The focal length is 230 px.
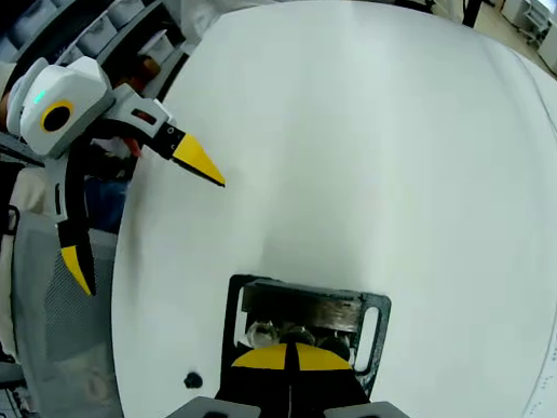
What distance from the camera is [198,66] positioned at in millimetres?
302

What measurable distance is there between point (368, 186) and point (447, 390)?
8.36 inches

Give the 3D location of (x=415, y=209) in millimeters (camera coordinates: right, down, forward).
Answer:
(117, -3, 172)

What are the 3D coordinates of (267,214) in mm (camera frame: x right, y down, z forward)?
(-10, 5, 202)

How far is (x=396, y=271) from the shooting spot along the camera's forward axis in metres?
0.163

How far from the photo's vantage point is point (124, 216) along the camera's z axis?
25.2cm

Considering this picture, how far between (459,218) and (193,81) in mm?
375

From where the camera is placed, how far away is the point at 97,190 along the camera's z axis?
0.300m

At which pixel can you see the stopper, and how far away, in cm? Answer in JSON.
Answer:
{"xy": [191, 378], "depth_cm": 16.9}

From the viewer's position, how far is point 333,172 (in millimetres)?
198

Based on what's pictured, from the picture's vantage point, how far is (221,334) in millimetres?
183

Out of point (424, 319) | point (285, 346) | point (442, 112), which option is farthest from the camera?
point (442, 112)

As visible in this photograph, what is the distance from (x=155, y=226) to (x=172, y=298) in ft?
0.271

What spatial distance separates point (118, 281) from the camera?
23.1cm

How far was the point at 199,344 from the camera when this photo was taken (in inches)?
7.27

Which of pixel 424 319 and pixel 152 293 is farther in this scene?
pixel 152 293

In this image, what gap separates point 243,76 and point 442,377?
40.3 cm

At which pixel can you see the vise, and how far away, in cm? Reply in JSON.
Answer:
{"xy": [301, 309], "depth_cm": 13.2}

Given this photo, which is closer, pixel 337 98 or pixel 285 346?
pixel 285 346
